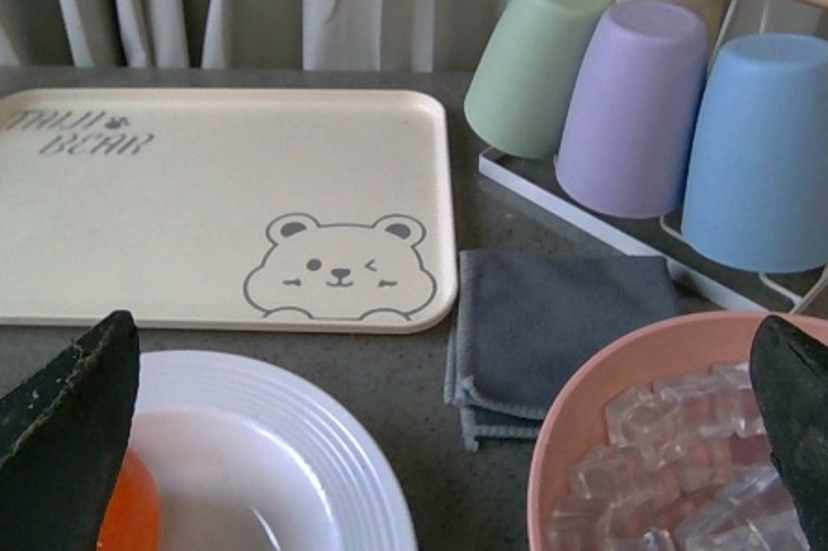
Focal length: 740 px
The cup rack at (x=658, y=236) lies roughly fifteen inches from the fingertips.
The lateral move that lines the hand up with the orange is four inches left.
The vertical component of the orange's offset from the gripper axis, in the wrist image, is seven inches down.
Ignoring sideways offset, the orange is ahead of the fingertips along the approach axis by four inches.
